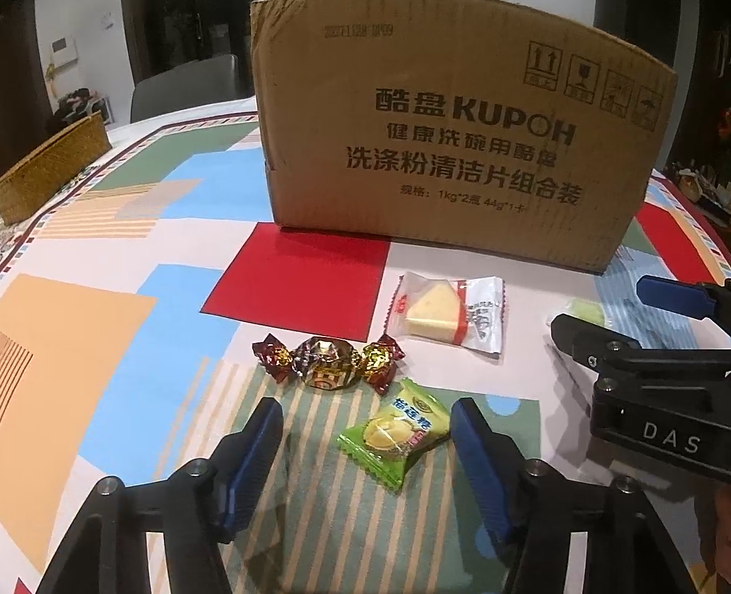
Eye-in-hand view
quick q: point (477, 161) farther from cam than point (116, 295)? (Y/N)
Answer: N.
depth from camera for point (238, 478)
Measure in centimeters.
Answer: 7.2
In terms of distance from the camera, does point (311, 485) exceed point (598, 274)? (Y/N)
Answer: N.
